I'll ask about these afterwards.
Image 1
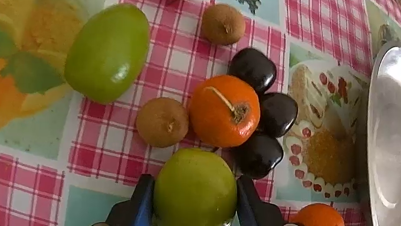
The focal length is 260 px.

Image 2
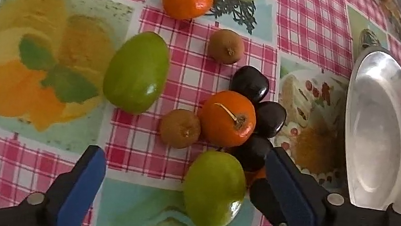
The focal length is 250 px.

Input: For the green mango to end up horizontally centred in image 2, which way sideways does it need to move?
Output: right
